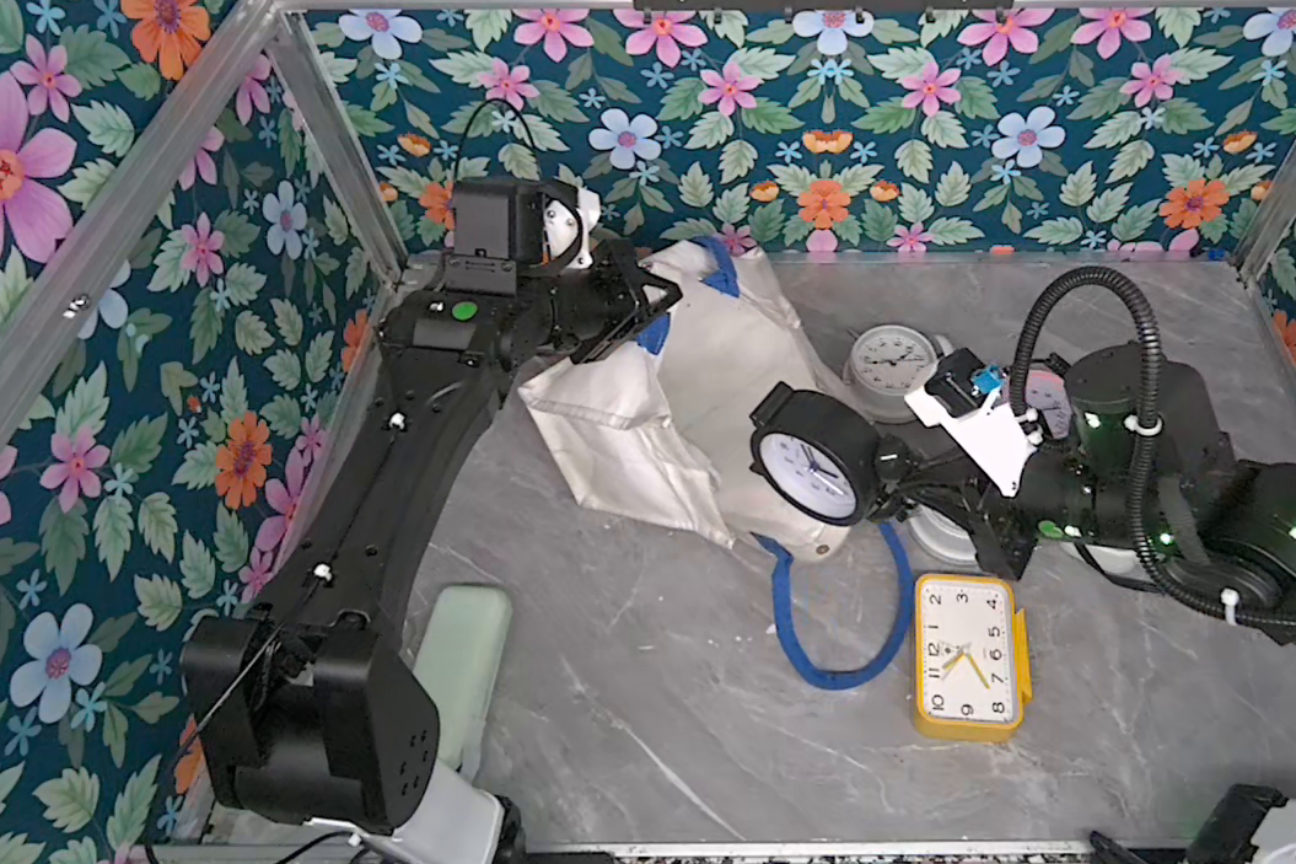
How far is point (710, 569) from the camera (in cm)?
95.6
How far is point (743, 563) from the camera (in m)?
0.96
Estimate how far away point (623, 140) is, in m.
1.13
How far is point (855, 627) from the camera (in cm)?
91.2
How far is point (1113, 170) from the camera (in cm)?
115.9
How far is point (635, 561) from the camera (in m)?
0.96
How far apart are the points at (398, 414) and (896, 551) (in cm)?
55.8
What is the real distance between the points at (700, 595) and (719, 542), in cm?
15.6
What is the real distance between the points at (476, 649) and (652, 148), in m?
0.62
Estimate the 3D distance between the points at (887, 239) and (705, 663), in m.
0.63
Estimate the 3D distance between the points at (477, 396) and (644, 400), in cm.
24.8
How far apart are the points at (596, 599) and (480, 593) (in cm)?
11.8
